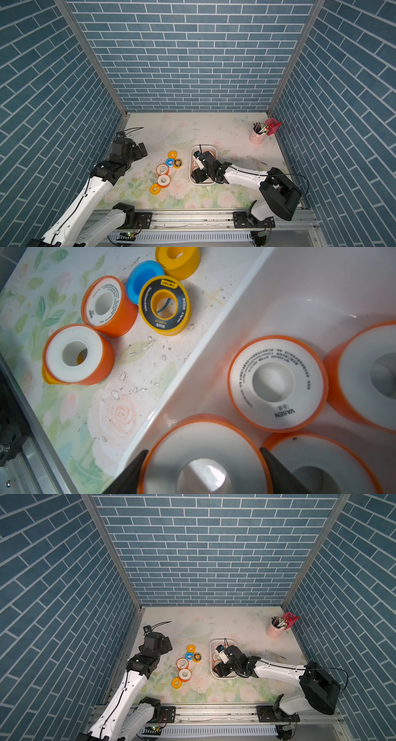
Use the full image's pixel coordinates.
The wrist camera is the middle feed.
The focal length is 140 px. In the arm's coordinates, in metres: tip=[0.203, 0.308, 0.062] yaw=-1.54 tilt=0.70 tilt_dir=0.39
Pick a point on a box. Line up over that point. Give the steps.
Box: pixel (278, 290)
Where the gripper would land: (200, 454)
Offset right in the image ≈ 0.065 m
Offset up in the image ≈ 0.126 m
Image right, in the arm's axes = (cos(yaw), sin(yaw)) = (cos(-1.54), sin(-1.54)) = (0.031, -1.000)
Image up, in the arm's axes = (-sin(yaw), cos(yaw)) = (1.000, 0.031)
Move = offset right · image right + offset up · image up = 0.065 · (0.031, -1.000) + 0.126 · (1.000, 0.031) = (0.128, -0.061) m
New position = tip + move = (0.203, 0.308) + (0.128, -0.061) = (0.331, 0.247) m
Length of the move = √(0.128² + (-0.061)²) = 0.142 m
Lined up already (within 0.02 m)? 0.142 ≥ 0.02, so no
